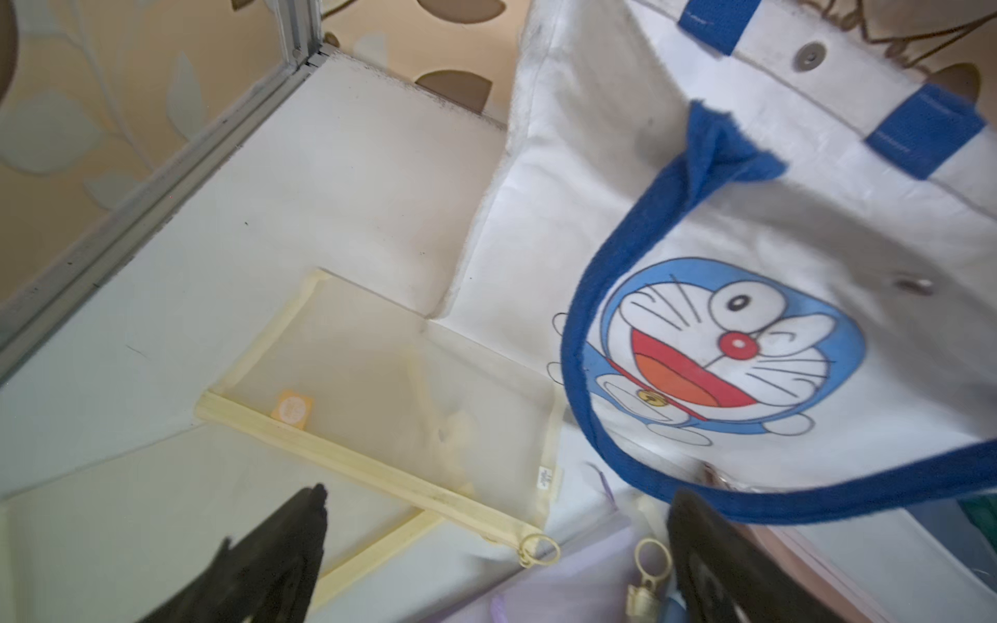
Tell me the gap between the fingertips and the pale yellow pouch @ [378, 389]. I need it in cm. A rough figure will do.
Approx. 19 cm.
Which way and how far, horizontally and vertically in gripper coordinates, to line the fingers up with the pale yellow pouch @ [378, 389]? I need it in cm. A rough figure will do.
Left 9 cm, then down 8 cm.
